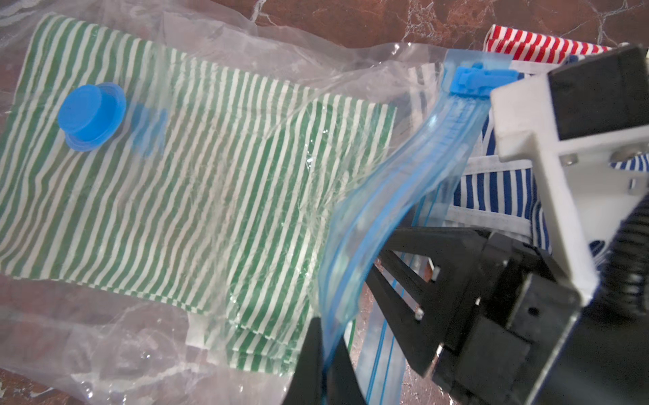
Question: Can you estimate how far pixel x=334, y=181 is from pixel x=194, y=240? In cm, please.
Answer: ~12.1 cm

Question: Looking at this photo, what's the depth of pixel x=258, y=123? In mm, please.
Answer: ~194 mm

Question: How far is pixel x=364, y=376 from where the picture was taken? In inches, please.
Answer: ~7.9 in

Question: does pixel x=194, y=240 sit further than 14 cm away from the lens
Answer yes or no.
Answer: yes

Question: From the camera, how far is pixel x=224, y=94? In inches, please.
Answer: ~7.7 in

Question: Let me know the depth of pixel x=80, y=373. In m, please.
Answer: ~0.174 m

